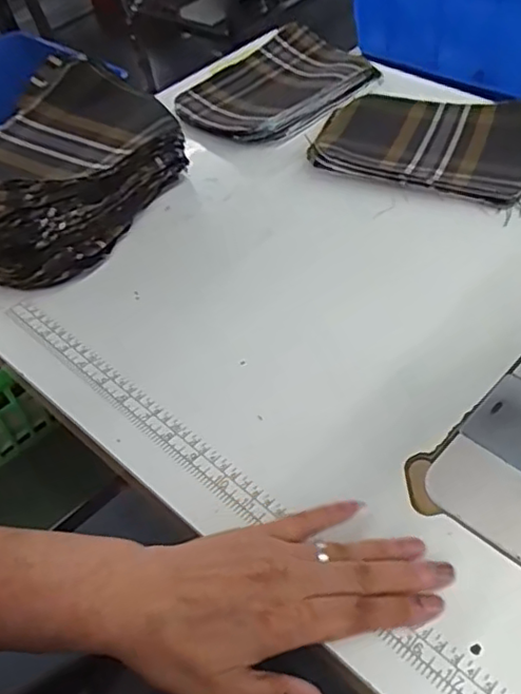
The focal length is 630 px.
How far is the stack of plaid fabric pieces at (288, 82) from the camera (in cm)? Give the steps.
Edges: (174, 111), (379, 72)
Real size ≈ 22.4 cm
Apparent size = √((379 − 174)² + (111 − 72)²) = 209 px
Distance = focal length × real size ÷ apparent size = 630 × 22.4 ÷ 209 = 67.5 cm
